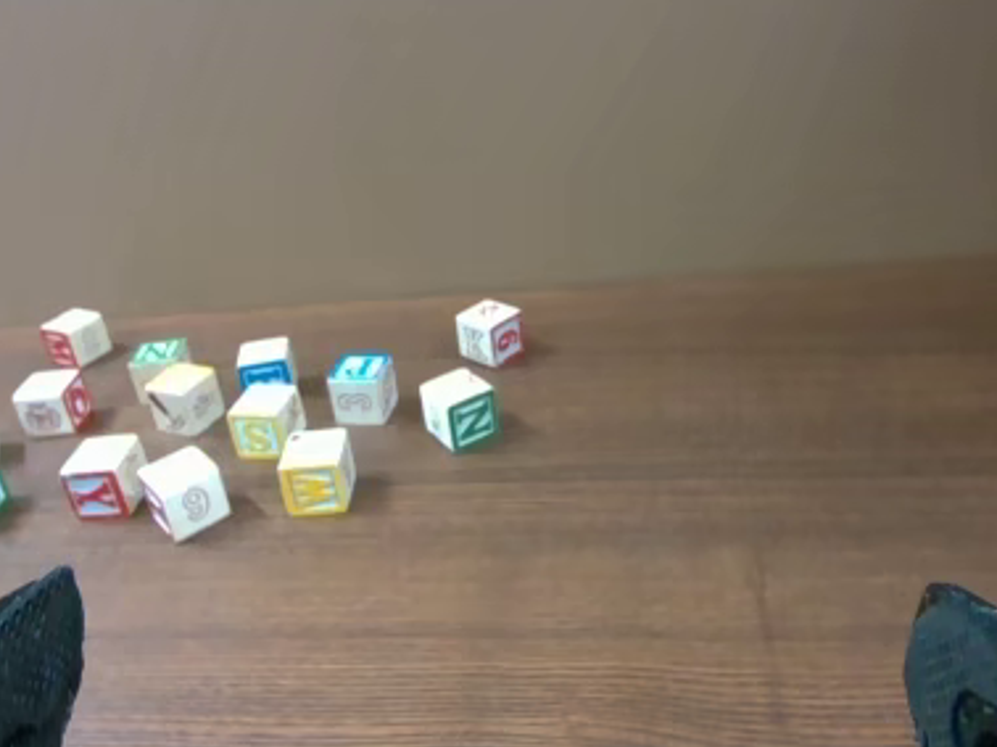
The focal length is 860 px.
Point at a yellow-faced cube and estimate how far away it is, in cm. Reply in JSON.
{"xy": [320, 471], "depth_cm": 40.8}
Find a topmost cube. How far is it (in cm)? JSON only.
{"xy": [489, 323], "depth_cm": 52.6}
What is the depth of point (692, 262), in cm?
62.7
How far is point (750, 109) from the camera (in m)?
0.576
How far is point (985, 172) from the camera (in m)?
0.584
